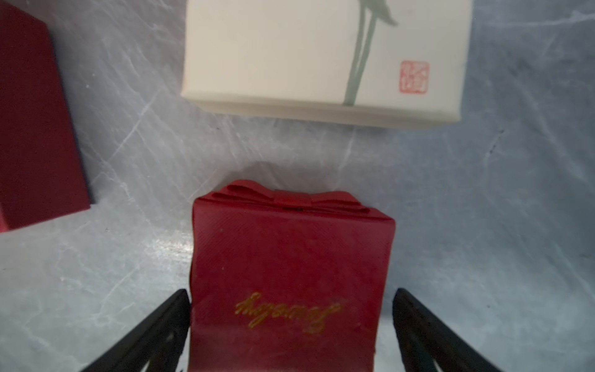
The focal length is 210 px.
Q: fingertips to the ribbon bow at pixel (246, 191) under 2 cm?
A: no
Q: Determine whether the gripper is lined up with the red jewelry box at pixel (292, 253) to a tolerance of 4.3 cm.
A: yes
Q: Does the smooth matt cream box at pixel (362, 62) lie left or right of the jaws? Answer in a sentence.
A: The lateral correction needed for the smooth matt cream box at pixel (362, 62) is to the right.
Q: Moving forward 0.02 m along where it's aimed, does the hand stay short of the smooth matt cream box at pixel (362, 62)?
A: no
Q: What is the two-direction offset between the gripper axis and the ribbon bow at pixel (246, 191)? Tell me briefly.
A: Move the gripper 2.1 cm left and 4.2 cm up.
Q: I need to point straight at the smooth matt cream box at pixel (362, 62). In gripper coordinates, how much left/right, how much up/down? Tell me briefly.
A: The gripper should go 2.1 cm right and 9.0 cm up.
